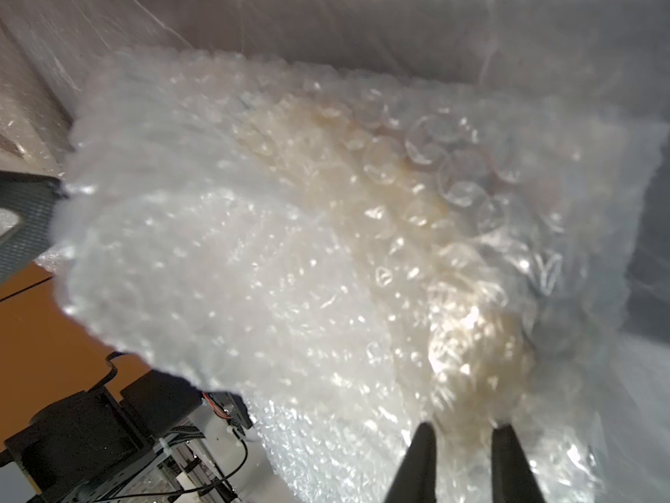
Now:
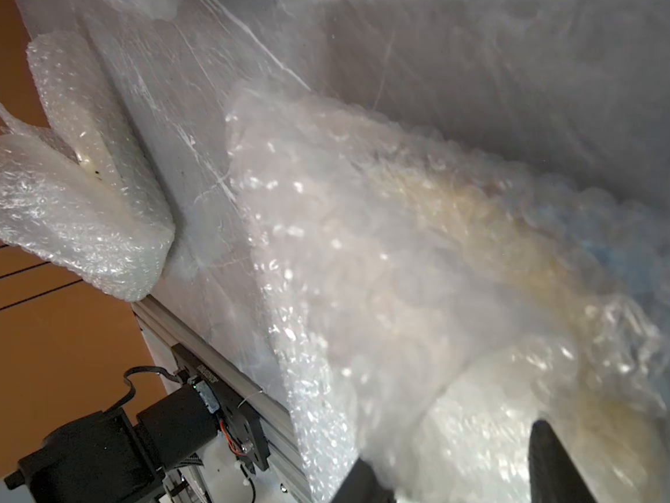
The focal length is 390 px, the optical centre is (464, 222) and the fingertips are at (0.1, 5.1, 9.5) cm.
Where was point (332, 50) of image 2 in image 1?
[197, 2]
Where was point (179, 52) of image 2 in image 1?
[80, 26]
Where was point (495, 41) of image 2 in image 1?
out of view
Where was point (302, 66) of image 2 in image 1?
[178, 23]
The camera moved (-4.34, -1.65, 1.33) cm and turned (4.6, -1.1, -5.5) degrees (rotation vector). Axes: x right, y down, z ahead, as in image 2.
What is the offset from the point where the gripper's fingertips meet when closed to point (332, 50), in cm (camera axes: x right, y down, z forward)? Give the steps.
Match in image 1: (197, 2)
Lens distortion: small
With the camera's turn undone = (197, 2) rotated by (-4.6, 1.1, 5.5) degrees = (238, 21)
Shift in x = 238 - 332 = -94 px
Pixels from centre = 238 - 464 = -226 px
Depth = (focal length * move right - pixels from centre * move ahead) / shift = (390 * (-4.34) - (-226) * 1.33) / (-94) = (-1692.6 - (-300.58)) / (-94) = -1392.02 / (-94) = 14.8 cm
Right of the camera ≈ -5.0 cm
Down from the camera ≈ -6.1 cm
From the fingertips = (right, down, depth) - fingertips = (-5.0, -6.1, 14.8) - (0.1, 5.1, 9.5) = (-5.1, -11.2, 5.3) cm
Between the fingers? no
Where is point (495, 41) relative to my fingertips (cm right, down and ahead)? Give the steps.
Match in image 1: out of view, so can't triangulate
Depth by eye ≈ 10.5 cm
Right of the camera ≈ 0.8 cm
Down from the camera ≈ -4.5 cm
From the fingertips = (right, down, depth) - fingertips = (0.8, -4.5, 10.5) - (0.1, 5.1, 9.5) = (0.7, -9.6, 1.0) cm
Between the fingers? no
